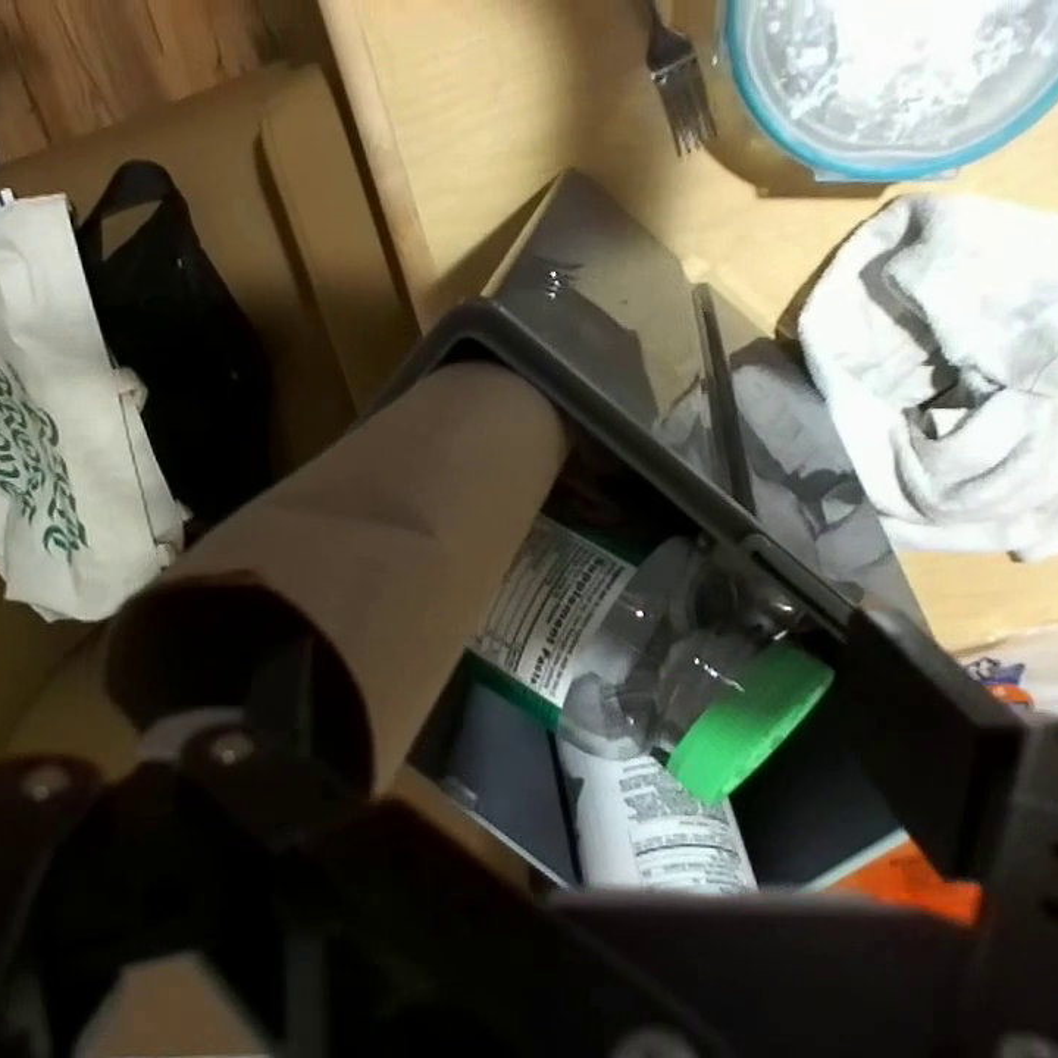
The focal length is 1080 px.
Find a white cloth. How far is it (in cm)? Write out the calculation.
Position in the image: (986, 299)
Opposite edges: (950, 550), (1021, 208)
Size in the image = √((1021 - 950)² + (550 - 208)²) = 349 px
Physical size ≈ 18.6 cm
Distance = focal length × physical size / size in the image = 1080 × 18.6 / 349 = 57.6 cm
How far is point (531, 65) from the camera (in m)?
0.585
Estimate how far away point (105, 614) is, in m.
1.082
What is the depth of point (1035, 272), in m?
0.557
